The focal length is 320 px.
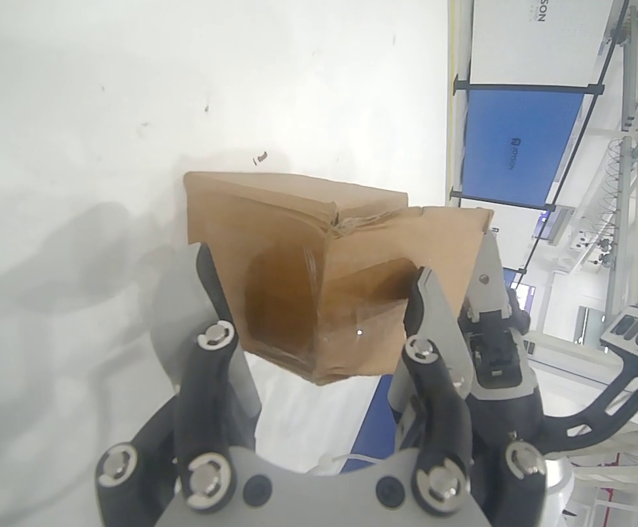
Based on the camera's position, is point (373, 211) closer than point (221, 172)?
Yes

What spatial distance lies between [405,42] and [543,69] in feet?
10.085

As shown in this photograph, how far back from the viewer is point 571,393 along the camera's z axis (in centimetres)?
487.7

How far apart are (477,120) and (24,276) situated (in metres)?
3.727

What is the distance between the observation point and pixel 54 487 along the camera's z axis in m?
0.123

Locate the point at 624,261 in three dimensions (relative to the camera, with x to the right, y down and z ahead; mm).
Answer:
(5095, -46, 4868)

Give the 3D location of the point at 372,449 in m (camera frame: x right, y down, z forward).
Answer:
(0.103, 0.360, 0.585)

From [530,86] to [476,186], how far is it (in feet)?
4.211

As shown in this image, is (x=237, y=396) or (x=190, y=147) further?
(x=190, y=147)

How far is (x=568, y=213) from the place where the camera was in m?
5.463

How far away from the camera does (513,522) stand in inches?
2.34

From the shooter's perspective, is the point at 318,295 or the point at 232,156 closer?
the point at 318,295

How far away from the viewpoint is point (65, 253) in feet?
0.363

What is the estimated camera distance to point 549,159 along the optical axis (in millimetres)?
2985

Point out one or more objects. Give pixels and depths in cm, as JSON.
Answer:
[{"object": "carton", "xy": [312, 276], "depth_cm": 10.7}]

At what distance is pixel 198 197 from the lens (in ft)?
0.447

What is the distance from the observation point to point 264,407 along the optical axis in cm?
25.2

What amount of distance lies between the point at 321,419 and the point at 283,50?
365 millimetres
